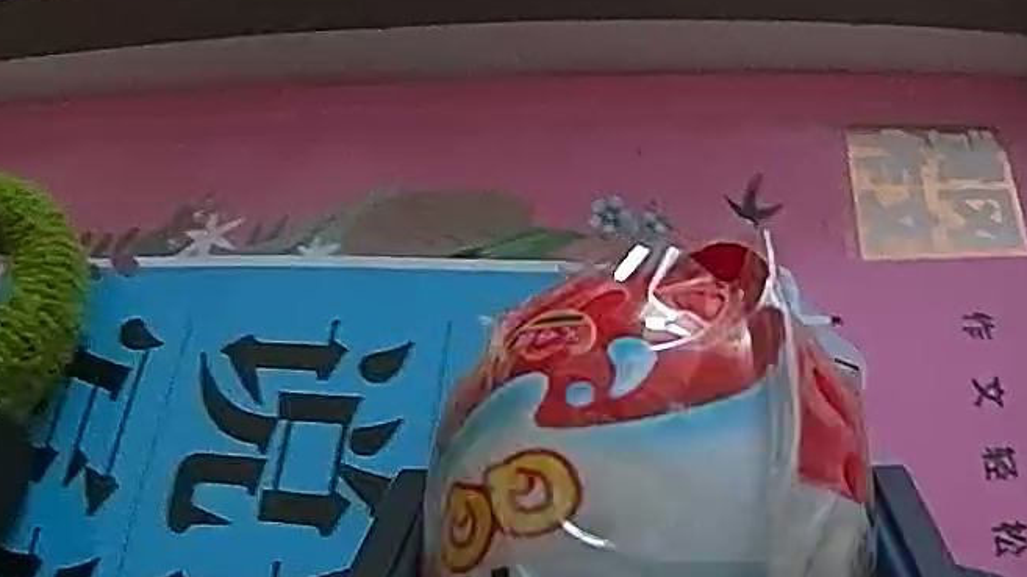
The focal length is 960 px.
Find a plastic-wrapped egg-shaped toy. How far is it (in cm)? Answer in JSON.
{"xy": [644, 530], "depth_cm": 8.2}
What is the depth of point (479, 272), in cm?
17.0
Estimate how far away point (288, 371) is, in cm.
15.8
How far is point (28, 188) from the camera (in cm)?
16.1
